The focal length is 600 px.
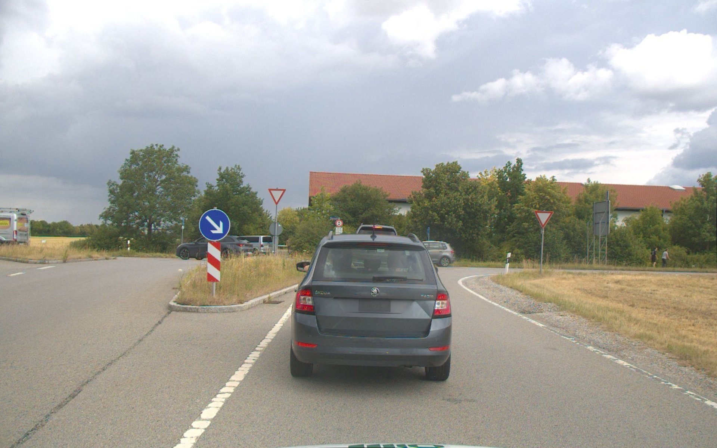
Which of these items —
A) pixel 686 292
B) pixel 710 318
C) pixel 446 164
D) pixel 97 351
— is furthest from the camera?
pixel 446 164

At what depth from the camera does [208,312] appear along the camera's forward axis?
37.4ft

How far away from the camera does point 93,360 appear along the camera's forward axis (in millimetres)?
6791

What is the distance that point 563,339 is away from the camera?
9304 mm

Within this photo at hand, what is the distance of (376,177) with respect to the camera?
78347mm

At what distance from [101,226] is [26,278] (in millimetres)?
33072

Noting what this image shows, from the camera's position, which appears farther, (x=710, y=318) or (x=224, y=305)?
(x=710, y=318)

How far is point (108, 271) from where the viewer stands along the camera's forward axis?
2027cm

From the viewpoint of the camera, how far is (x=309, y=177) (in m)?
76.3

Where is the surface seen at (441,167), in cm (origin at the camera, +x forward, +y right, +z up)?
(5176, 666, 437)

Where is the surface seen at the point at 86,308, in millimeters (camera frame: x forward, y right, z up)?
(11042, -5082, -1542)

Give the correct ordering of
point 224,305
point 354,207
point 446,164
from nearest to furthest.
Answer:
point 224,305 < point 446,164 < point 354,207

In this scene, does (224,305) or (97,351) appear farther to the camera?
(224,305)

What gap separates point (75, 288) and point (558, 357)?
465 inches

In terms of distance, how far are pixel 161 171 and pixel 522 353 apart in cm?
4488

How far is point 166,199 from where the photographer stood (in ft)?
152

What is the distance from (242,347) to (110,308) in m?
4.75

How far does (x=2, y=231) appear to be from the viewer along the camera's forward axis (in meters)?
36.7

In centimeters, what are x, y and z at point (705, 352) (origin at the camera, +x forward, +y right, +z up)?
(836, 473, -175)

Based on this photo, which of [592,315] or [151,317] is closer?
[151,317]

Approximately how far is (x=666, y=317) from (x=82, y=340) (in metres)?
11.6

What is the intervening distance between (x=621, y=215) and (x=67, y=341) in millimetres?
70663

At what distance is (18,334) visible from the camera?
8.45m
